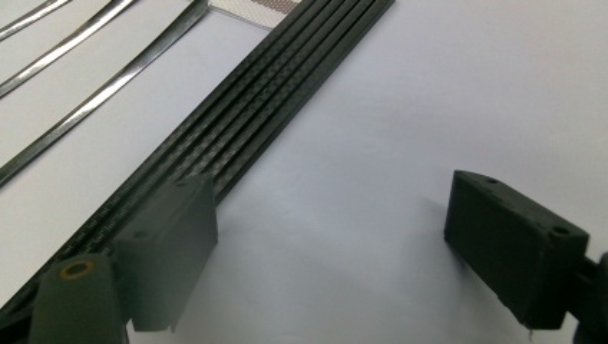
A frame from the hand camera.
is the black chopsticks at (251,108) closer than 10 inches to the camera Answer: yes
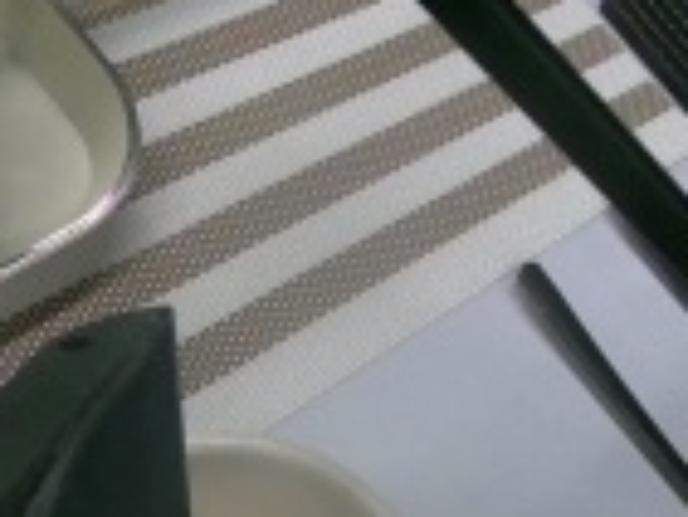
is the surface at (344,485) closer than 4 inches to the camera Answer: no
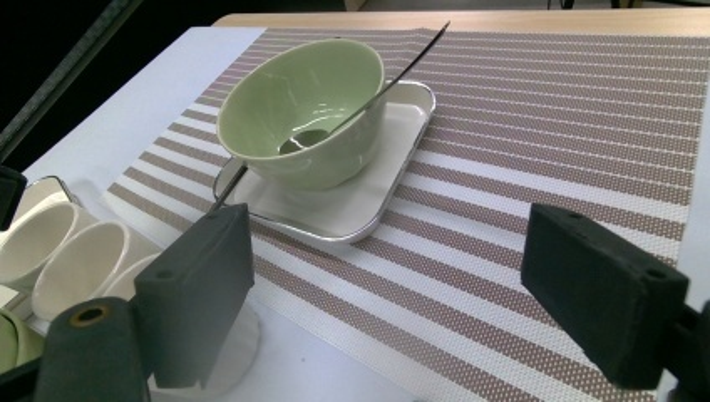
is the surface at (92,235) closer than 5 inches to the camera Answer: no
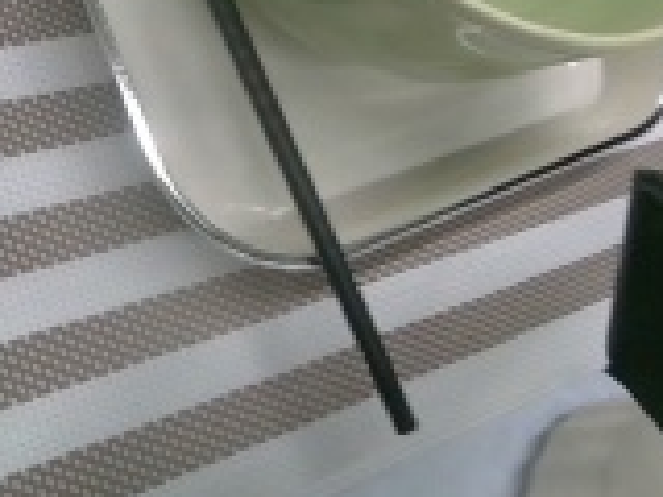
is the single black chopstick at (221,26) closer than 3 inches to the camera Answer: no
